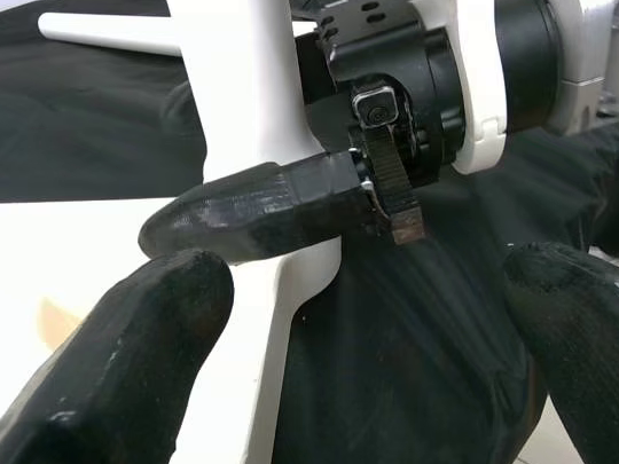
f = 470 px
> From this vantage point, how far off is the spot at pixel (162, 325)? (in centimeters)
7.1 cm
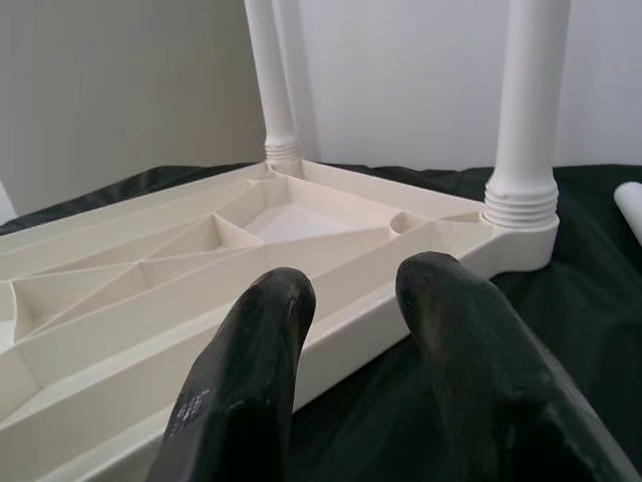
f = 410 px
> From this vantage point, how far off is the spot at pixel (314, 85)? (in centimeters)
55.7 cm
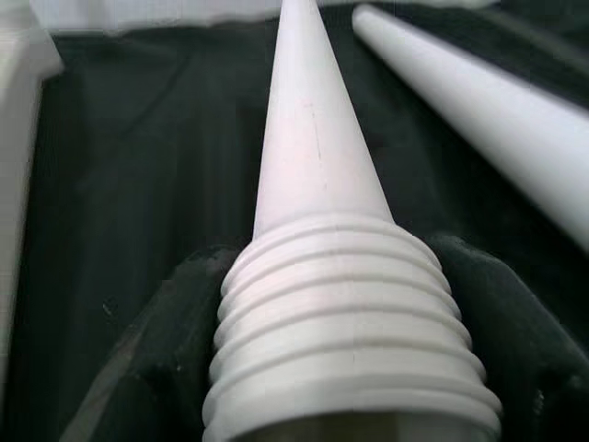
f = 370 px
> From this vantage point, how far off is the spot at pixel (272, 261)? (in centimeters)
6.3 cm
